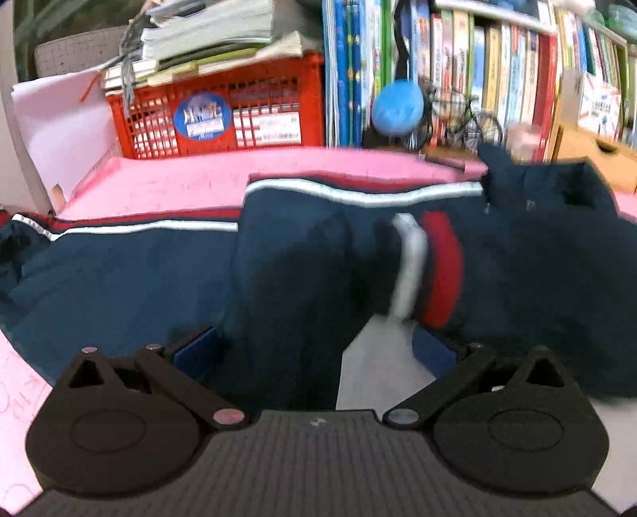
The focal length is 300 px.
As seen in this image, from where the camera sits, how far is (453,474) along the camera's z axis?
0.040 meters

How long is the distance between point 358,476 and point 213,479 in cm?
2.6

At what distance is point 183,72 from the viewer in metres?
0.272

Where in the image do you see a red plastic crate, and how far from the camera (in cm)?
[222, 115], 37.8 cm

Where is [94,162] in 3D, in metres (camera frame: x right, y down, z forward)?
(-0.369, -0.159, 0.369)

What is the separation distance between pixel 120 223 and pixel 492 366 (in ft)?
1.054

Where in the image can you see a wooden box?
(593, 154)

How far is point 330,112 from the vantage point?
367 millimetres

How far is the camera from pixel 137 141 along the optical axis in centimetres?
41.8

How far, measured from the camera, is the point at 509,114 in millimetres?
349

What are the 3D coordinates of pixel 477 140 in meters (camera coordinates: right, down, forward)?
(0.227, -0.170, 0.360)

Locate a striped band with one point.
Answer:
(429, 270)

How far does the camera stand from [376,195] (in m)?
0.221

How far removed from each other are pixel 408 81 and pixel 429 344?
34.2cm

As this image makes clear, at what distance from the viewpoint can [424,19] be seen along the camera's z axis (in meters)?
0.287

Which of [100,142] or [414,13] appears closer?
[414,13]

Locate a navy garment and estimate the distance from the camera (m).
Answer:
[151,270], 0.196 m

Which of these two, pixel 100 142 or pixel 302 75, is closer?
pixel 302 75

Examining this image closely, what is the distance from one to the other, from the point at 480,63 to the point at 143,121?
21.11 inches

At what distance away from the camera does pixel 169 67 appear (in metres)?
0.318

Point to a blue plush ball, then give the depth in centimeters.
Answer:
[398, 105], 32.1 centimeters

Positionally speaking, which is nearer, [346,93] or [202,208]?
[202,208]

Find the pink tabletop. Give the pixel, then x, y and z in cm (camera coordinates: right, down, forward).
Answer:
[168,178], at (-19.6, -10.5, 34.4)
